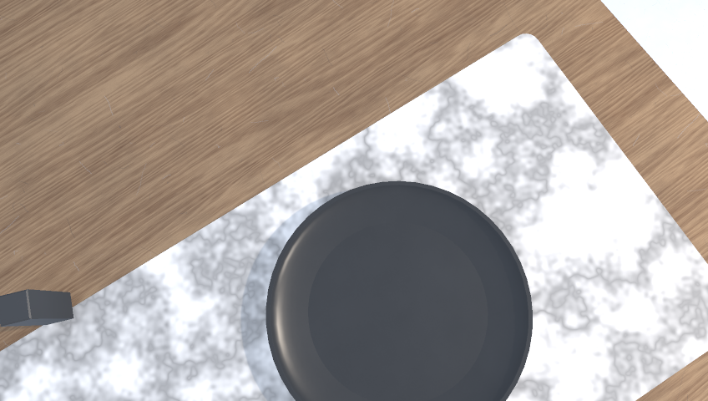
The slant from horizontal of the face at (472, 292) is 0 degrees.
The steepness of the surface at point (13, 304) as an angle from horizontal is 0 degrees.
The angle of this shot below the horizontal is 79 degrees.
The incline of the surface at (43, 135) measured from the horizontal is 0 degrees.
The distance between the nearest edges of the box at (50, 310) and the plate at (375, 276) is 13 centimeters.
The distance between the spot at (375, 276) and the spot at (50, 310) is 20 centimeters.
